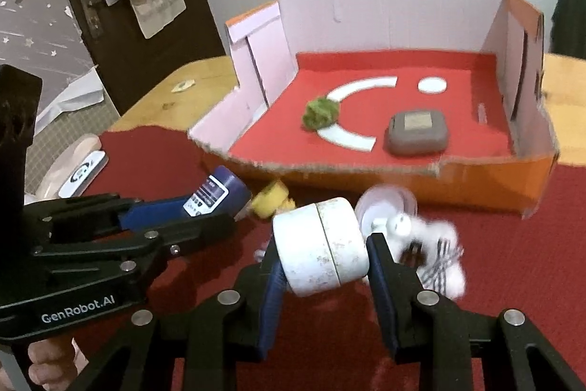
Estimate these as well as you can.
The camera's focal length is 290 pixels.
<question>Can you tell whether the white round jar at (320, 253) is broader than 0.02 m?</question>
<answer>Yes</answer>
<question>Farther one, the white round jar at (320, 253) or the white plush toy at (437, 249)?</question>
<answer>The white plush toy</answer>
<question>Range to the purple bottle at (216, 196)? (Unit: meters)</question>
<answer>Approx. 0.154 m</answer>
